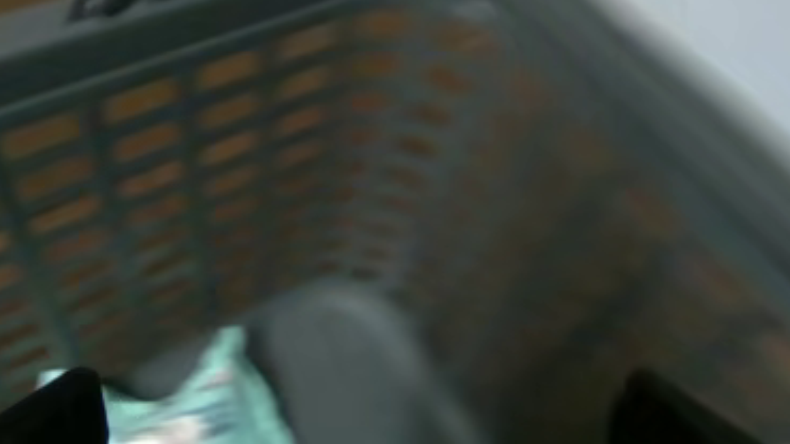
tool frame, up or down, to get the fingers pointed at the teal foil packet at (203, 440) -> down
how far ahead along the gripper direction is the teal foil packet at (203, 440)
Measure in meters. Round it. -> 0.18 meters
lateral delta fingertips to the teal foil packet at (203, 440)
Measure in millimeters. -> 79 millimeters to the left
